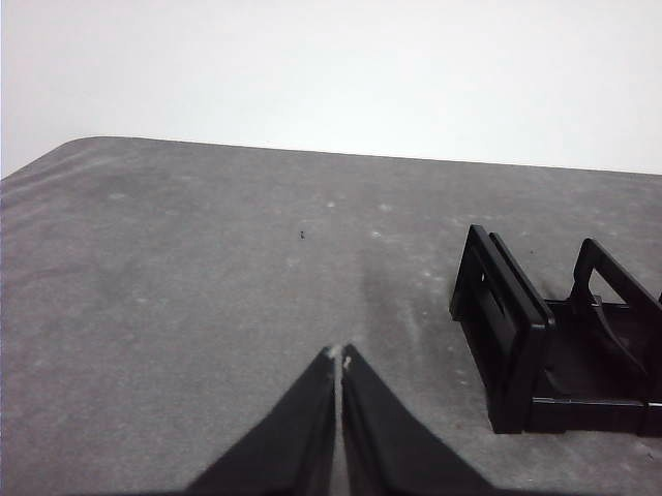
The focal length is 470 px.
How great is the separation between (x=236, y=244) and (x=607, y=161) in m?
0.597

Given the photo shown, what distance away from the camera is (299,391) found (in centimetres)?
9.7

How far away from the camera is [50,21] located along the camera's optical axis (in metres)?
0.642

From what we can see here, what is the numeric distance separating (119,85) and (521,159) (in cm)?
61.0

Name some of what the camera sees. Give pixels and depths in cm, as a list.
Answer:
- rack [517,332]: 25.8 cm

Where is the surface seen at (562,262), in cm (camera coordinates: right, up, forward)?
(22.2, -1.4, 47.0)

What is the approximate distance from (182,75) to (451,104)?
39.1 centimetres

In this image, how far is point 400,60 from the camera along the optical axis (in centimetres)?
66.1

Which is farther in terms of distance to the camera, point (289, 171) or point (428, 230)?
point (289, 171)

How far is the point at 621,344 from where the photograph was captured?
0.322 m

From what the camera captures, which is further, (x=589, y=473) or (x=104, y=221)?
(x=104, y=221)

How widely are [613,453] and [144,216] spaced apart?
452 mm

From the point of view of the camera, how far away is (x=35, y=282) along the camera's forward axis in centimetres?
37.7

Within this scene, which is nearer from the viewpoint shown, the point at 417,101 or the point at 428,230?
the point at 428,230

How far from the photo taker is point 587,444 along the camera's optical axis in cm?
27.5

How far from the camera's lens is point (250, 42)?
0.653 meters

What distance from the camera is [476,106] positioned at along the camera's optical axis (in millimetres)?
691

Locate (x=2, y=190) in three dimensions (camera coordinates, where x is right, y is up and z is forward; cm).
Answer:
(-37.7, 6.5, 52.9)
